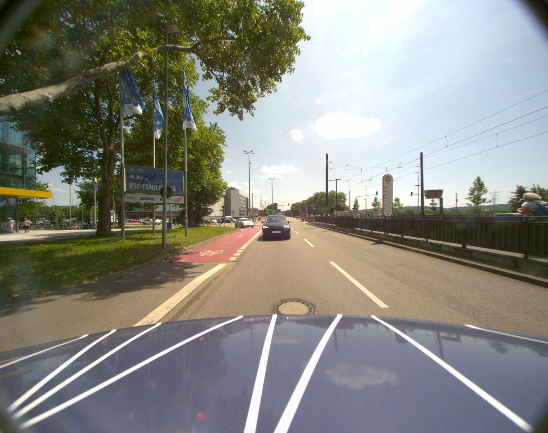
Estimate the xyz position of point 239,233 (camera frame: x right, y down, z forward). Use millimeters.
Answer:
(-3416, 1441, 18414)

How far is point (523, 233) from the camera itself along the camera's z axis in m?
4.36

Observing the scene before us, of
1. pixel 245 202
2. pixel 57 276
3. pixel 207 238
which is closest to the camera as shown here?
pixel 57 276

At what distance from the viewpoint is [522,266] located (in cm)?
451

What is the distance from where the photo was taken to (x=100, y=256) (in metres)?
7.03

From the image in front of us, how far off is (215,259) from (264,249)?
2.65 metres

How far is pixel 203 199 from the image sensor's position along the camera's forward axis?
27925 mm

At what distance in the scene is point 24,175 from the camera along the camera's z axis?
32.9m

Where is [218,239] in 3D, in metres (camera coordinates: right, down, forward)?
(-4.13, 1.54, 14.13)

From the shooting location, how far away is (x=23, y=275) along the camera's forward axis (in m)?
4.97

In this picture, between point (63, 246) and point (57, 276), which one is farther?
point (63, 246)

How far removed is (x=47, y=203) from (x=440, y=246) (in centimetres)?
6816

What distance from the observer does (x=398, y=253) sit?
778 centimetres

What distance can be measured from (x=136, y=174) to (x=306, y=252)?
10.4 meters

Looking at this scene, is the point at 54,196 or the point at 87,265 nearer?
the point at 87,265

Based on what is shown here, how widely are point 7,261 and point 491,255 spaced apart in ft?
48.0

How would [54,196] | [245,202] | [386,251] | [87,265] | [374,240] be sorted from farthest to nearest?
1. [245,202]
2. [54,196]
3. [374,240]
4. [386,251]
5. [87,265]

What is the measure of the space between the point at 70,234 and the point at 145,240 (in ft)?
62.6

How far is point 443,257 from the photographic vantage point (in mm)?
6240

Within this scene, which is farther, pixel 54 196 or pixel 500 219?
pixel 54 196

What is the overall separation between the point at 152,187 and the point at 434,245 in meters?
13.9

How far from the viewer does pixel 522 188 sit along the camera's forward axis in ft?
155

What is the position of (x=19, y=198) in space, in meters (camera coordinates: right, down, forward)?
(-31.73, -2.50, 23.85)
